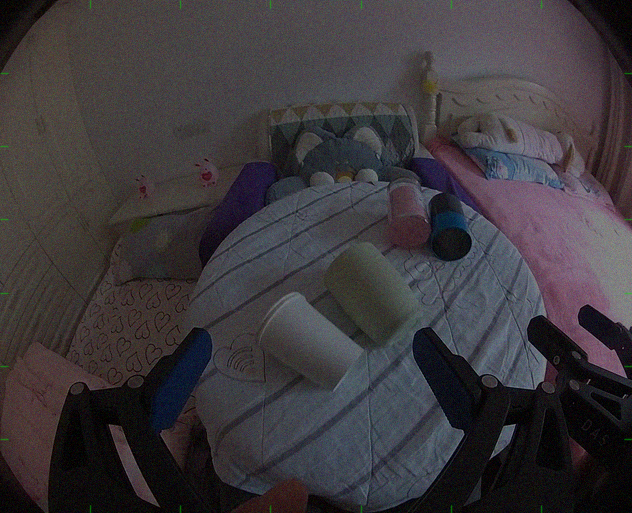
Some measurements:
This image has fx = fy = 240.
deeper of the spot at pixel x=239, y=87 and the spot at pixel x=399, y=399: the spot at pixel x=239, y=87
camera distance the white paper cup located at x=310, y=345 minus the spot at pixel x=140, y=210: -95 centimeters
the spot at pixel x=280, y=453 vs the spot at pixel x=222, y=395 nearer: the spot at pixel x=280, y=453
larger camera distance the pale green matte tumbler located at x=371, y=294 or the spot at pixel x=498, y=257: the spot at pixel x=498, y=257
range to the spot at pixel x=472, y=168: 86 centimeters
